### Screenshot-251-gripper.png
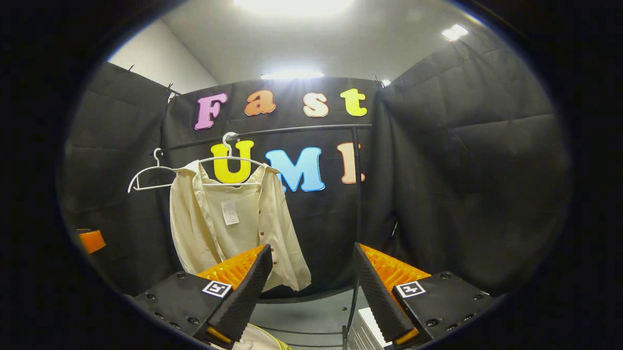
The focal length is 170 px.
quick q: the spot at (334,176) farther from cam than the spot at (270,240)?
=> yes
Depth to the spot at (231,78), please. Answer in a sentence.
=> That's 2211 mm.
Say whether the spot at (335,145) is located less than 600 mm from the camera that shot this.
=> no
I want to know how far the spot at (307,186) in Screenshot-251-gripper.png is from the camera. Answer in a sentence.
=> The depth is 1053 mm.
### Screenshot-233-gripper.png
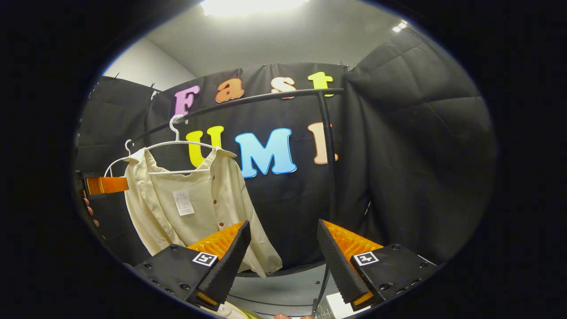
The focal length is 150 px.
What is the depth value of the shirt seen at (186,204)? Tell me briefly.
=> Around 350 mm.
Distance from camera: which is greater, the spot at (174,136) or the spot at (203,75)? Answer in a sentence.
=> My answer is the spot at (203,75).
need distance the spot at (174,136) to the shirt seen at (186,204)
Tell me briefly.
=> Close to 799 mm.
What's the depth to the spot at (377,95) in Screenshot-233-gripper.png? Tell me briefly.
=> Somewhere near 625 mm.
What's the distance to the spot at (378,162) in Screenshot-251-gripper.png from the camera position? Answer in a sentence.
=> I'd say 1101 mm.
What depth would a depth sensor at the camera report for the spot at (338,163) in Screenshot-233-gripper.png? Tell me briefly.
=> Estimated at 915 mm.
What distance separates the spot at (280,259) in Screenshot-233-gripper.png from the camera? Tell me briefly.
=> Estimated at 538 mm.
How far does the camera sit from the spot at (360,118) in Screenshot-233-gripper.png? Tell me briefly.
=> Roughly 838 mm from the viewpoint.
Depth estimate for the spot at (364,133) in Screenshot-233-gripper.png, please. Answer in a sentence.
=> Its depth is about 823 mm.
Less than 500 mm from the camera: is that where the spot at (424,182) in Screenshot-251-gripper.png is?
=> no
